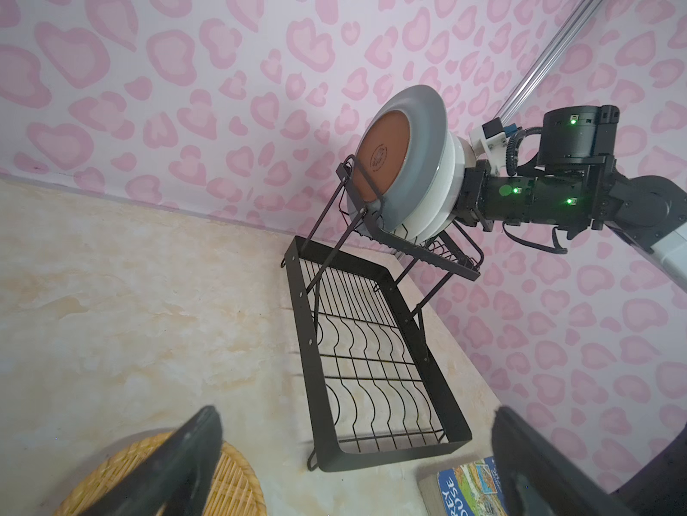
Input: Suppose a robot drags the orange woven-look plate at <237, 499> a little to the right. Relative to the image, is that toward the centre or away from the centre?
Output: Toward the centre.
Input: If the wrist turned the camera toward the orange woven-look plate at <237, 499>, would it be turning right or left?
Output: Left.
